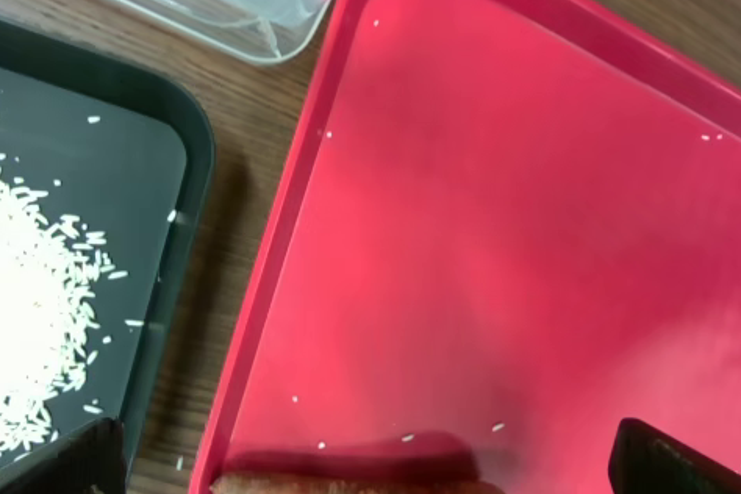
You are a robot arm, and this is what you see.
### left or right to line up w/ the black tray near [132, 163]?
Left.

### Estimate the distance between the camera and the black tray.
Approx. 198 millimetres.

### Where is the black tray vertically relative to where my hand is pointing, in the wrist camera image?
21 millimetres up.

